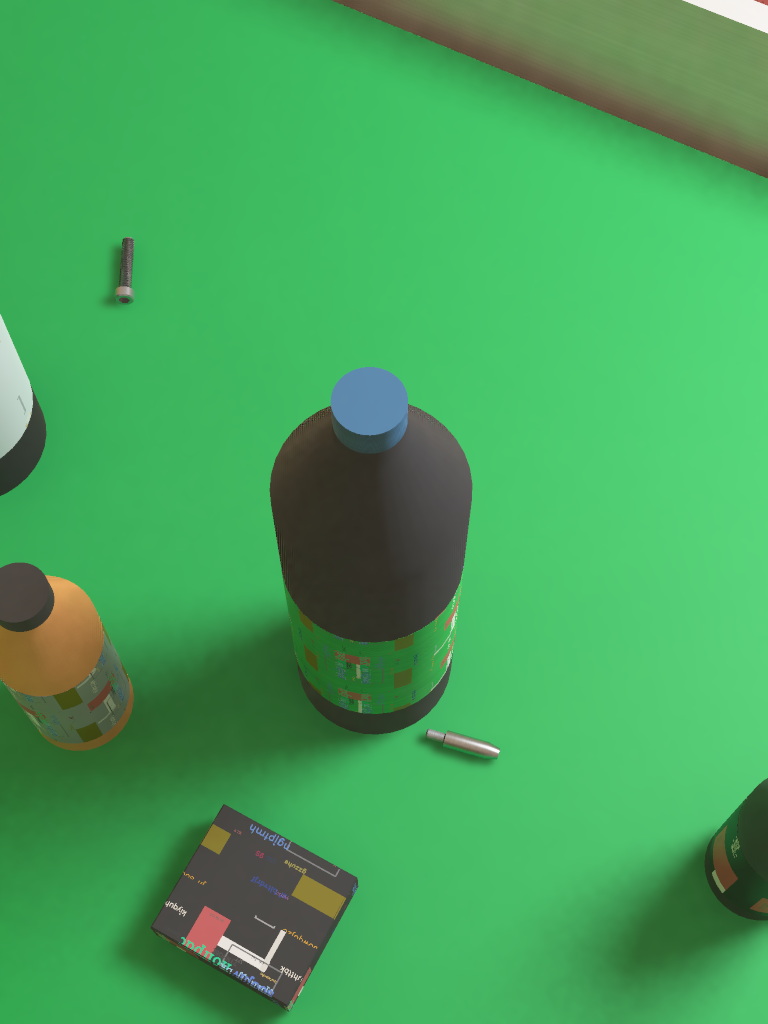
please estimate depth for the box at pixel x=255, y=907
About 31.3 inches.

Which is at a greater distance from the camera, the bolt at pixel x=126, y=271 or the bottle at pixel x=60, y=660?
The bolt.

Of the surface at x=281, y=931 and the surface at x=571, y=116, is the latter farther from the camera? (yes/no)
Yes.

